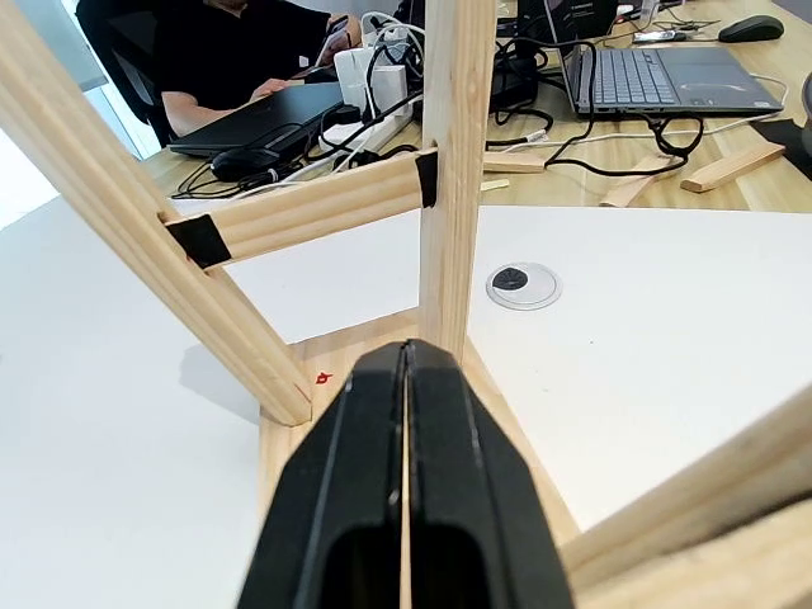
What depth would a depth sensor at the camera report for the crossbar at (319, 204)?
Answer:
approx. 163 mm
What's the end-to-end length of the crossbar at (319, 204)?
Answer:
approx. 110 mm
